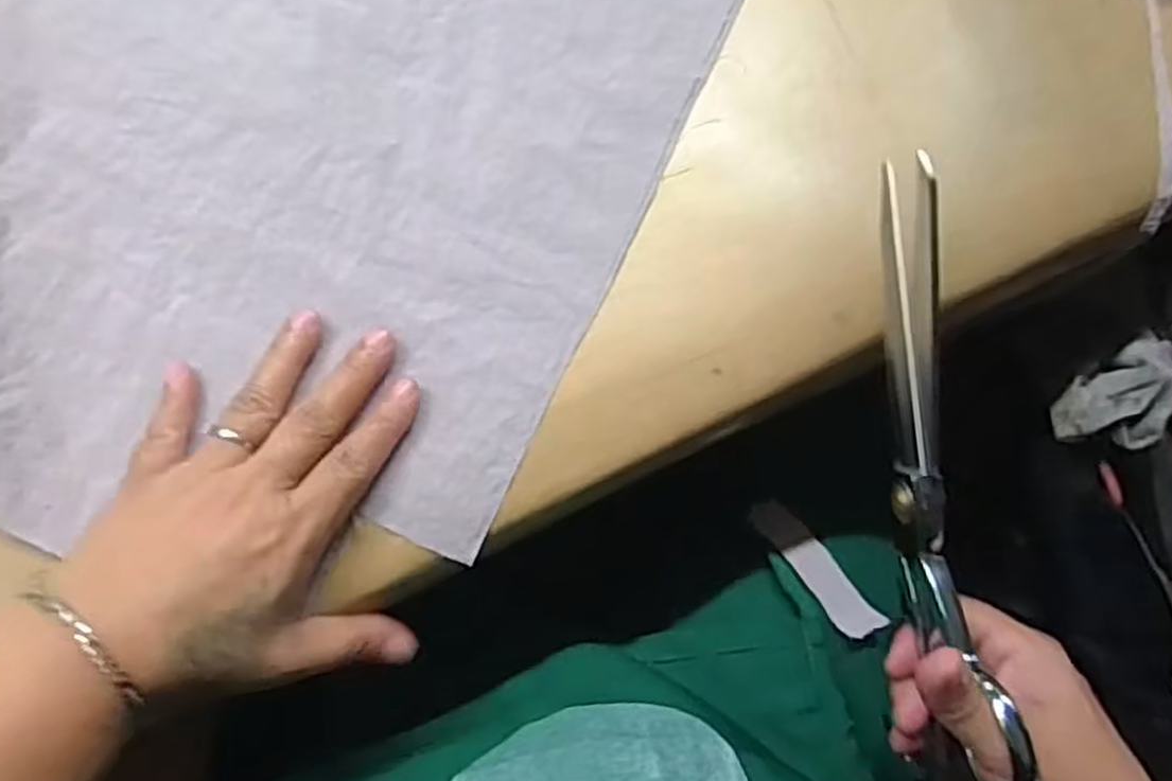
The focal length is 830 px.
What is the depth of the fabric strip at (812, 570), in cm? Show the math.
Edges: (757, 504), (873, 636)
Physical size: about 9.2 cm
Size in pixels = sqrt((873 - 757)^2 + (636 - 504)^2) = 176 px
Depth = focal length * physical size / size in pixels = 830 * 9.2 / 176 = 43.4 cm
